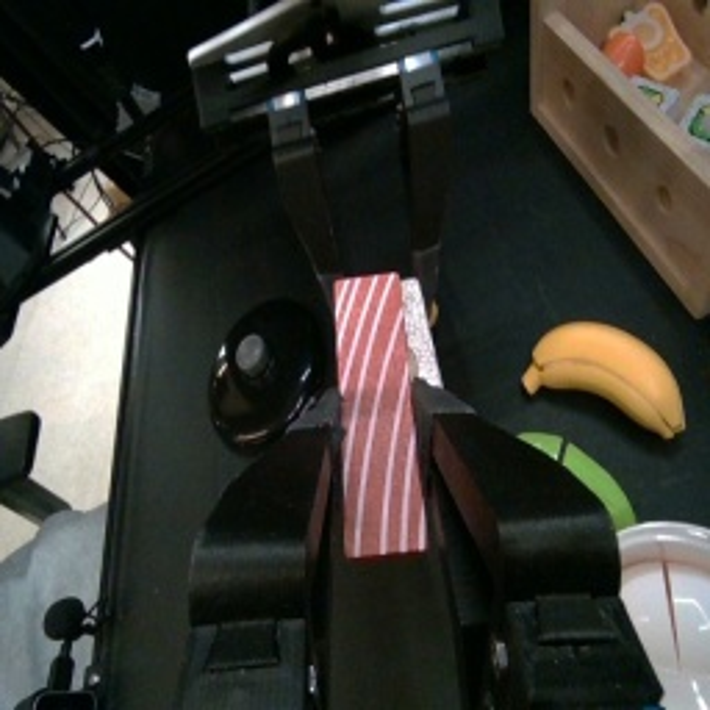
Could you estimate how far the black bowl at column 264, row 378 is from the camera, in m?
It's 0.376 metres away.
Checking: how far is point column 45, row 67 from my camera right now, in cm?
Estimated at 78.0 centimetres.
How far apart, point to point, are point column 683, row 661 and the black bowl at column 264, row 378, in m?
~0.305 metres
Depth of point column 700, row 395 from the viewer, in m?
The depth is 0.260 metres.
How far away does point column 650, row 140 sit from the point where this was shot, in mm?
It's about 269 millimetres away.
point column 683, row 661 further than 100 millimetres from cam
Yes
